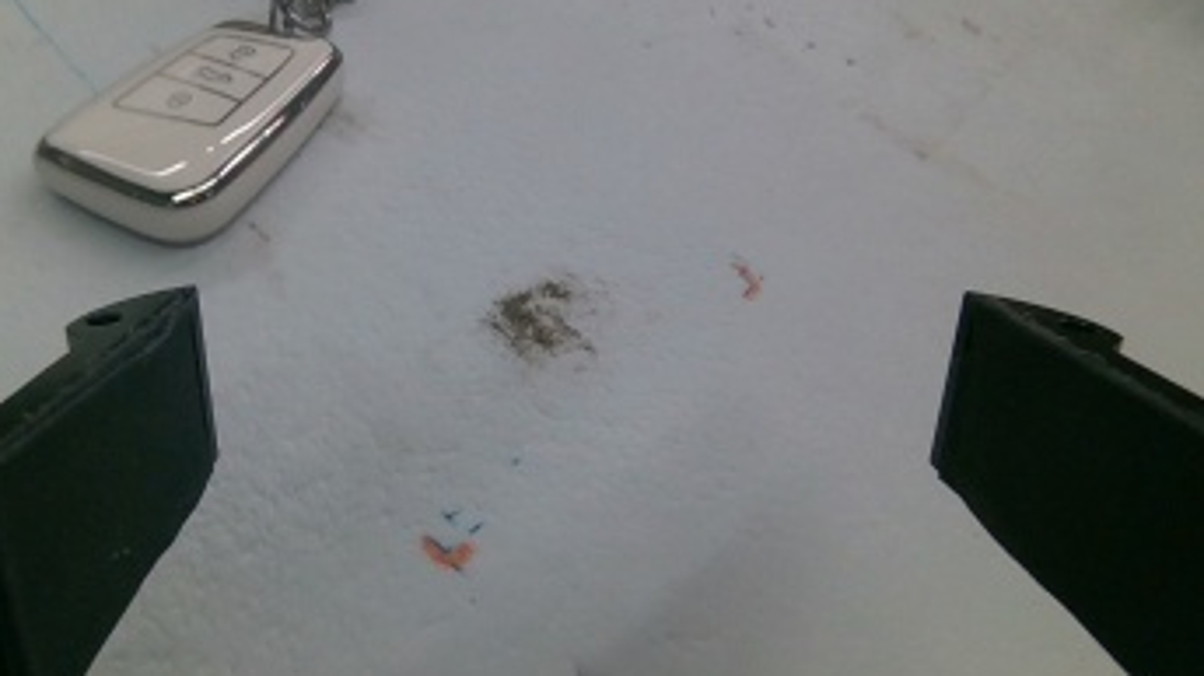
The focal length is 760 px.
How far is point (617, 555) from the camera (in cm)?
13.8
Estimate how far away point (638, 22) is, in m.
0.25
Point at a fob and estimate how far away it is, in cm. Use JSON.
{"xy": [166, 155], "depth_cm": 15.5}
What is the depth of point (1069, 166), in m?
0.24
